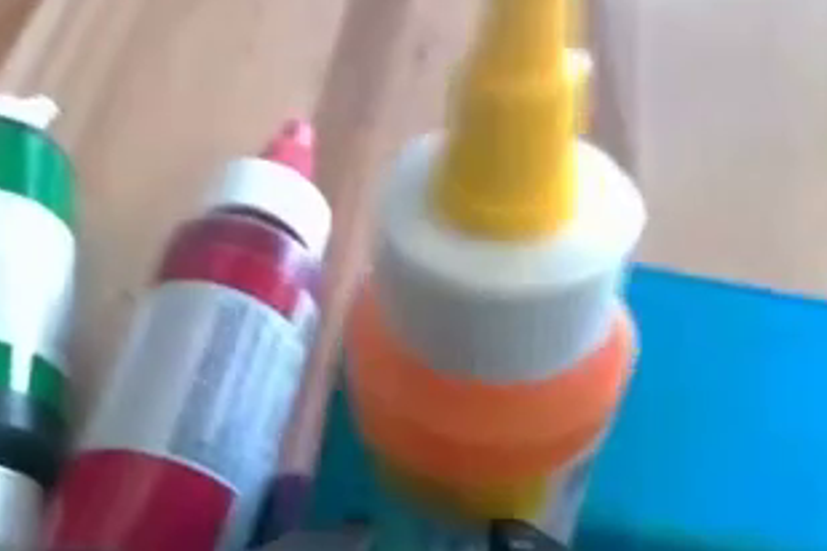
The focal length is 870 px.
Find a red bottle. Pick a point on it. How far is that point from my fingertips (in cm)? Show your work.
Where the fingertips would meet: pixel (444, 548), depth ≈ 10.9 cm
Red bottle: pixel (172, 464), depth ≈ 14.2 cm
Forward = object depth - fingertip depth = 14.2 - 10.9 = 3.3 cm
Right of the fingertips ≈ -4.1 cm
Down from the fingertips ≈ -0.8 cm
Total distance = sqrt(forward^2 + right^2 + down^2) = sqrt(3.3^2 + (-4.1)^2 + (-0.8)^2) = 5.3 cm
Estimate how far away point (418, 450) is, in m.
0.099
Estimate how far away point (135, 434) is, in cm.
14.4
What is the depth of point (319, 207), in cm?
18.4
